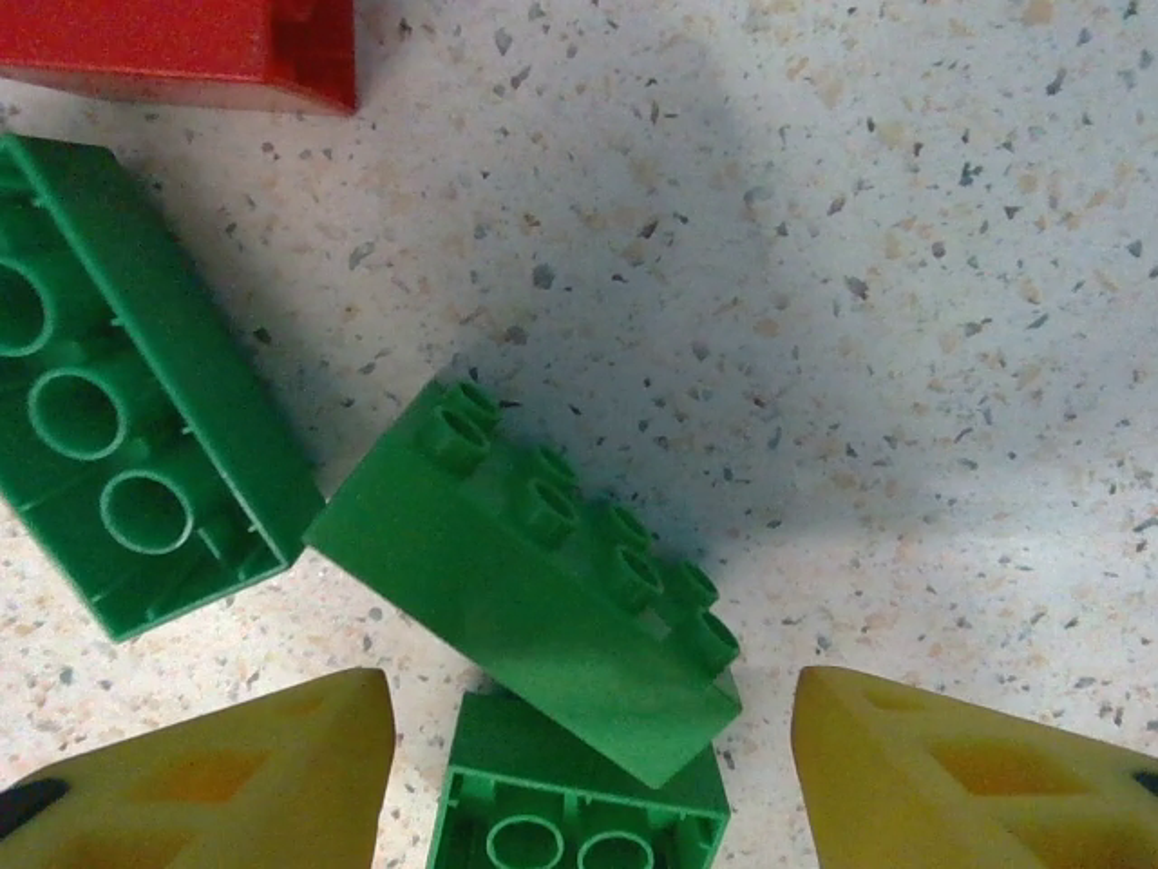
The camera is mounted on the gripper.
- To tow the red lego at column 275, row 55 toward the nearer side edge of the picture, do you pull it left?
- yes
- A horizontal scan of the image sees the red lego at column 275, row 55 before the green lego at column 467, row 525. At which edge, left or right, does the scan finish?
- right
